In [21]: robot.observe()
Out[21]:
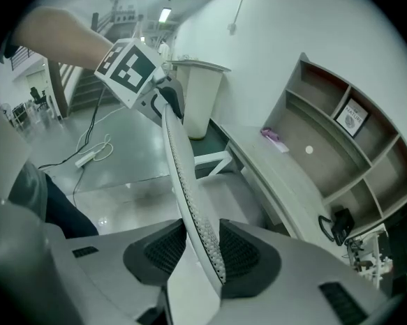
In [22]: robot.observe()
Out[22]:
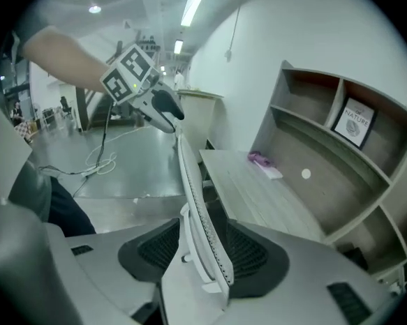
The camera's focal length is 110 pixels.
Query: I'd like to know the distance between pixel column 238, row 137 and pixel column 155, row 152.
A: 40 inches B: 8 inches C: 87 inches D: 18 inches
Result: A: 40 inches
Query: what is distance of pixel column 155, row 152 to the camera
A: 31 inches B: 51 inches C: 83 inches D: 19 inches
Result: B: 51 inches
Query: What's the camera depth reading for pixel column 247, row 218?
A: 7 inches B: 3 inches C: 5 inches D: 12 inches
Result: D: 12 inches
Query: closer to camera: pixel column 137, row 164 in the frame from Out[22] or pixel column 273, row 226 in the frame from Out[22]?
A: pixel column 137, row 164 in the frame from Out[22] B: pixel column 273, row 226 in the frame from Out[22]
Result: B: pixel column 273, row 226 in the frame from Out[22]
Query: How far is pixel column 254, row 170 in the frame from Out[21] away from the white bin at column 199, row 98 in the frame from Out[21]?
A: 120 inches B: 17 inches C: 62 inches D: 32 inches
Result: D: 32 inches
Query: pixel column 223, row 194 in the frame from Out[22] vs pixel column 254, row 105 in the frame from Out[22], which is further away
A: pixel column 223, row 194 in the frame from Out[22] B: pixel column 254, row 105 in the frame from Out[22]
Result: B: pixel column 254, row 105 in the frame from Out[22]
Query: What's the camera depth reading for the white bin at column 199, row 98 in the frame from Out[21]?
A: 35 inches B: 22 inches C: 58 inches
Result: A: 35 inches
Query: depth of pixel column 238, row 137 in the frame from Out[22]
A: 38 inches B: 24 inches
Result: A: 38 inches
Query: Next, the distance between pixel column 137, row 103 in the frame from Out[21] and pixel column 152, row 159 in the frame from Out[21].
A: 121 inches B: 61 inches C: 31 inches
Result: C: 31 inches
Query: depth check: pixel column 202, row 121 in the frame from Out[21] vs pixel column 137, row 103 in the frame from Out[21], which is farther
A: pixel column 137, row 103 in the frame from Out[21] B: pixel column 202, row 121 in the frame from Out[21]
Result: B: pixel column 202, row 121 in the frame from Out[21]
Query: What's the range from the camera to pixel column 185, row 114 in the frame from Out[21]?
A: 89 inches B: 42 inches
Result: B: 42 inches
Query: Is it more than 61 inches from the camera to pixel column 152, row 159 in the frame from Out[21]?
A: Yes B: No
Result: B: No
